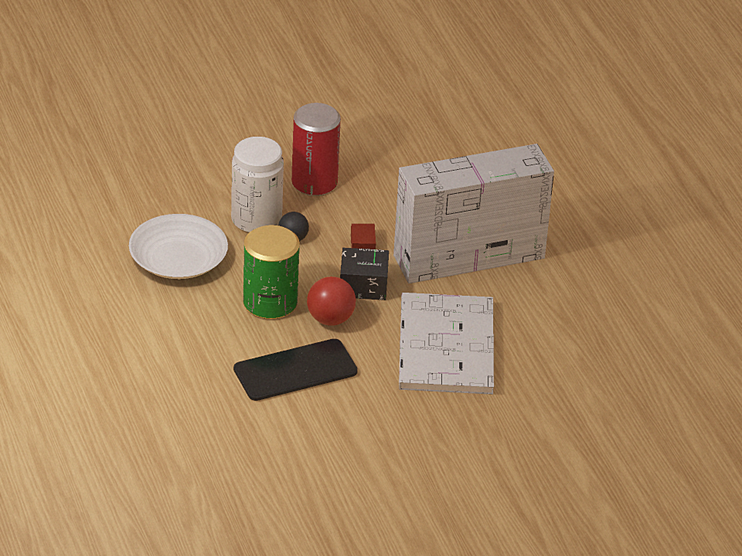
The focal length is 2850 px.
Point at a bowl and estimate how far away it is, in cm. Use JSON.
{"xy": [178, 245], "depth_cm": 395.0}
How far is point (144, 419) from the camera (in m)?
3.686
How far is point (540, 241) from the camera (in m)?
3.945
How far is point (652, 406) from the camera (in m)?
3.748
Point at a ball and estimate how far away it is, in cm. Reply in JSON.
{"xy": [295, 224], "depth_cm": 394.4}
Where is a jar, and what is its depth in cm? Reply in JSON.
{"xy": [256, 183], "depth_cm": 391.9}
